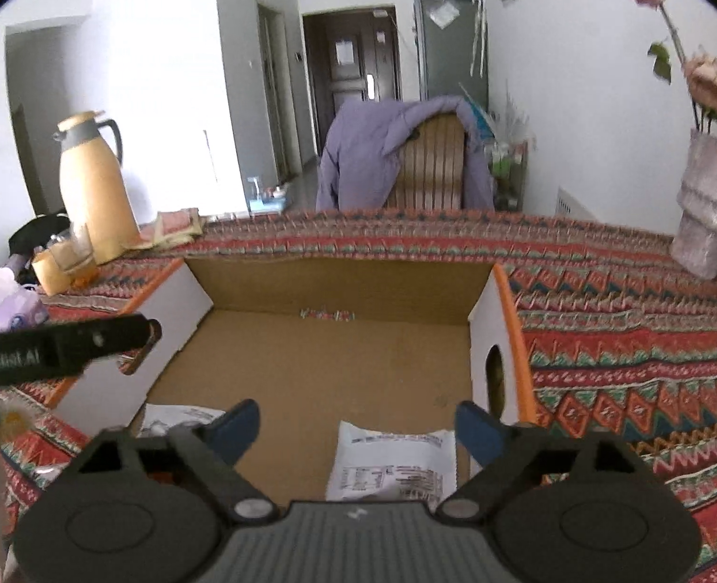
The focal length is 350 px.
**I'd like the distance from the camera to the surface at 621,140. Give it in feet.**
2.5

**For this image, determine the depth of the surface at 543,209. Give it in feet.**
5.0

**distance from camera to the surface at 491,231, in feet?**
1.7

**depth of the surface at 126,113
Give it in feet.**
7.6

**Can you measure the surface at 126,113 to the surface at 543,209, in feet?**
10.7

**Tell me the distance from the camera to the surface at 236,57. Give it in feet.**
7.6

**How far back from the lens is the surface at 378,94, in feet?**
13.4

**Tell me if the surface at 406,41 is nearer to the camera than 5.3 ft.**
No

